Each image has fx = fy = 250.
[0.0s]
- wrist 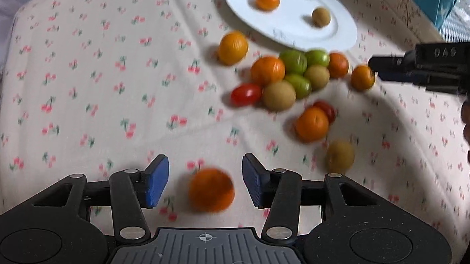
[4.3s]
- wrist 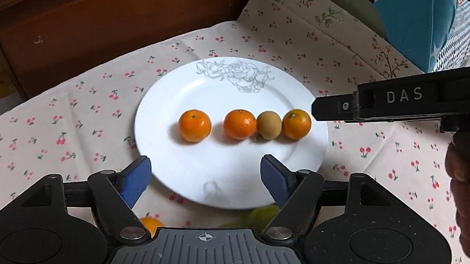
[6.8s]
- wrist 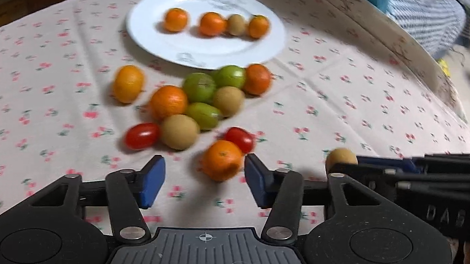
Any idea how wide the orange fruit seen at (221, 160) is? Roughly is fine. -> around 31 mm
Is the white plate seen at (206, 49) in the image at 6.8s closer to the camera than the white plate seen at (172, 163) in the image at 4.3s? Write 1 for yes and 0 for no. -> 0
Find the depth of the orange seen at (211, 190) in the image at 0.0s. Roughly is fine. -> around 158 mm
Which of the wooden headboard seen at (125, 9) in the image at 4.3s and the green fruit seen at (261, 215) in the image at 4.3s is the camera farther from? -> the wooden headboard
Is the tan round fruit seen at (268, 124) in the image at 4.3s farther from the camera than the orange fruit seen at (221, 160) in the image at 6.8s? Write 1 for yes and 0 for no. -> 1
